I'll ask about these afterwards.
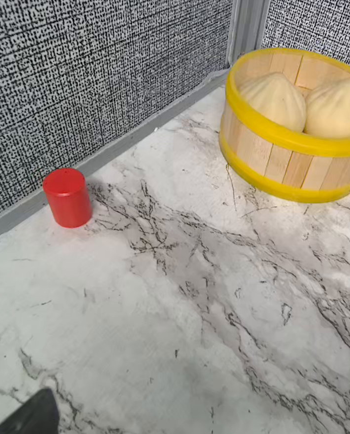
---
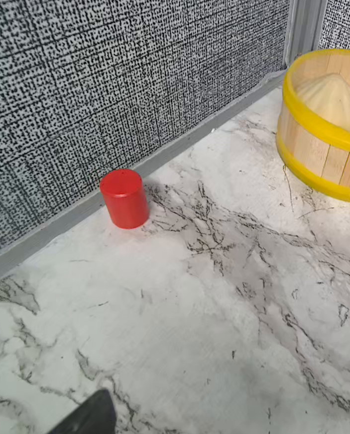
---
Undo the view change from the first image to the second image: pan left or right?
right
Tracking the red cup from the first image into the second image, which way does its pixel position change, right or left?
right
